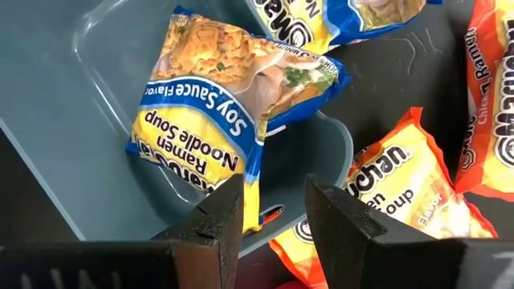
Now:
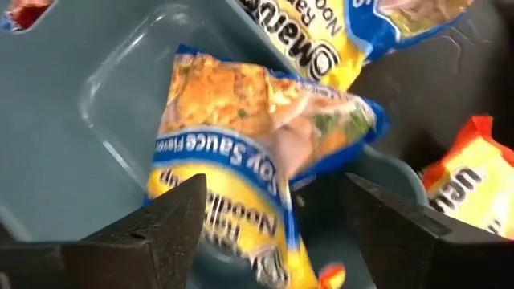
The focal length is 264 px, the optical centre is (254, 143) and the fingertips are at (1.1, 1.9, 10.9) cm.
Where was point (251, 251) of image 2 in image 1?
[213, 183]
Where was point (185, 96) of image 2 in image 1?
[177, 51]
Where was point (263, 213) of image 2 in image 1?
[226, 151]
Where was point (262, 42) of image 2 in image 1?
[249, 10]
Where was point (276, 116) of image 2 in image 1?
[249, 67]
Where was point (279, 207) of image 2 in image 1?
[240, 146]
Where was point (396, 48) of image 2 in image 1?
[360, 38]
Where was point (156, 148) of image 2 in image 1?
[146, 92]
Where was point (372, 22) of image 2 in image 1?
[344, 12]
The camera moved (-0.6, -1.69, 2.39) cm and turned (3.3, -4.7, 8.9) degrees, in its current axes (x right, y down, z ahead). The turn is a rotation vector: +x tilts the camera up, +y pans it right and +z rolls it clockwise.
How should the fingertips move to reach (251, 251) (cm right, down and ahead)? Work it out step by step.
In image 1: (213, 183)
Lens distortion: small
Without the rotation = (213, 183) rotated by (-3.3, 4.7, -8.9) degrees = (242, 202)
Disparity in y = 202 - 251 = -49 px
Pixels from centre = 202 - 143 = 59 px
Depth = (focal length * move down - pixels from centre * move ahead) / disparity = (264 * (-1.69) - 59 * 2.39) / (-49) = (-446.16 - 141.01) / (-49) = -587.17 / (-49) = 12.0 cm
Right of the camera = (x - centre x) * depth / focal length = (251 - 254) * 12.0 / 264 = -0.1 cm
Down from the camera = (y - centre y) * depth / focal length = (251 - 143) * 12.0 / 264 = 4.9 cm
Offset = (right, down, depth) - fingertips = (-0.1, 4.9, 12.0) - (1.1, 1.9, 10.9) = (-1.2, 3.0, 1.1) cm
Between the fingers? no
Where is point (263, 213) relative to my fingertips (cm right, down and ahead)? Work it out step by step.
In image 1: (226, 151)
Lens distortion: small
Without the rotation = (226, 151) rotated by (-3.3, 4.7, -8.9) degrees = (250, 169)
Disparity in y = 169 - 213 = -44 px
Pixels from centre = 169 - 143 = 26 px
Depth = (focal length * move down - pixels from centre * move ahead) / disparity = (264 * (-1.69) - 26 * 2.39) / (-44) = (-446.16 - 62.14) / (-44) = -508.3 / (-44) = 11.6 cm
Right of the camera = (x - centre x) * depth / focal length = (263 - 254) * 11.6 / 264 = 0.4 cm
Down from the camera = (y - centre y) * depth / focal length = (213 - 143) * 11.6 / 264 = 3.1 cm
Offset = (right, down, depth) - fingertips = (0.4, 3.1, 11.6) - (1.1, 1.9, 10.9) = (-0.7, 1.2, 0.7) cm
Between the fingers? maybe
